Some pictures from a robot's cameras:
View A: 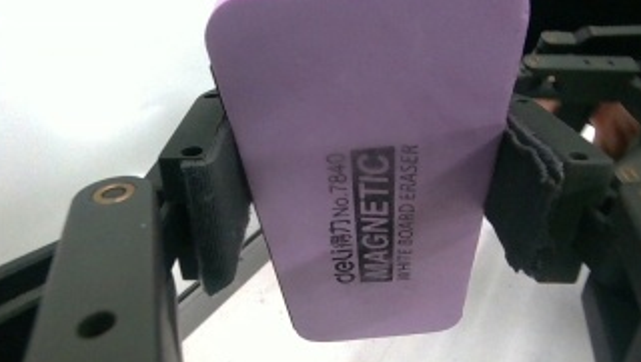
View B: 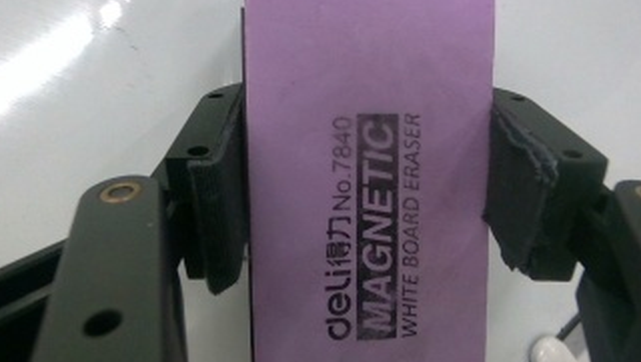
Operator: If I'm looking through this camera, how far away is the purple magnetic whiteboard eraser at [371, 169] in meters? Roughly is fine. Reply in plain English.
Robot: 0.10 m, roughly.
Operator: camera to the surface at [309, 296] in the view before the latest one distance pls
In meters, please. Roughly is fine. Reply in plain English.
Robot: Close to 0.12 m.
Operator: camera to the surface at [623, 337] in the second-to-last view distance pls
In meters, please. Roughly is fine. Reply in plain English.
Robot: 0.07 m from the camera.
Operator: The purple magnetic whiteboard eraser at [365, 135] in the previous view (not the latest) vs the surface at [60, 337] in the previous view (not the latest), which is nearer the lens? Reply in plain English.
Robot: That would be the surface at [60, 337] in the previous view (not the latest).
